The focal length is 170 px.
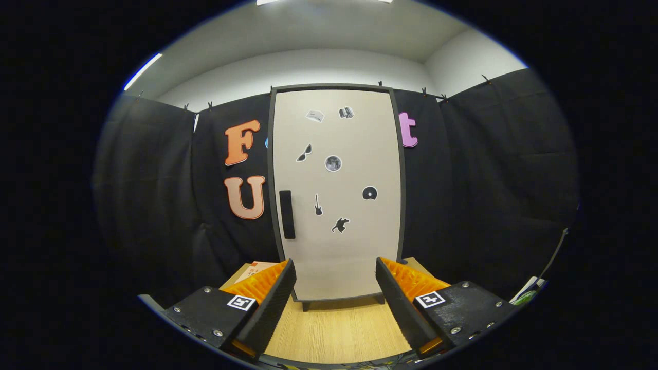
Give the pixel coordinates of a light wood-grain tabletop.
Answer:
(336,331)

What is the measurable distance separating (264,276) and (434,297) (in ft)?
0.390

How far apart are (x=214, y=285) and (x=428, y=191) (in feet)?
5.792

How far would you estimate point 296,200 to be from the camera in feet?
1.273

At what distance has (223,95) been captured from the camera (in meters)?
0.881

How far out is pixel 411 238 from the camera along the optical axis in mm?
1085

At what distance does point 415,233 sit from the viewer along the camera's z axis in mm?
1082

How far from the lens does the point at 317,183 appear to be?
1.279 ft

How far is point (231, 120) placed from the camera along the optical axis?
0.873 meters

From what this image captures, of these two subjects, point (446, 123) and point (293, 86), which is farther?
point (446, 123)

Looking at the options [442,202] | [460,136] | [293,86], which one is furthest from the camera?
[442,202]

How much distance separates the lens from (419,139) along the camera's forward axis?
3.381 ft

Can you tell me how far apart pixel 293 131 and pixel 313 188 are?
0.168 metres

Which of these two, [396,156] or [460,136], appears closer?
[396,156]

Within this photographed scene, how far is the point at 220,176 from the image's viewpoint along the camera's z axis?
2.952 feet

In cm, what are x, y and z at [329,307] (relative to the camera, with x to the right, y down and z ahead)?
(-1.8, 53.0, 52.3)

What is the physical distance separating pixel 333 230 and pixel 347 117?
1.057 feet

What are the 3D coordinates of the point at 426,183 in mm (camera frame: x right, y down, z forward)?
(653, -69, 1056)

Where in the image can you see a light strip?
(142, 71)
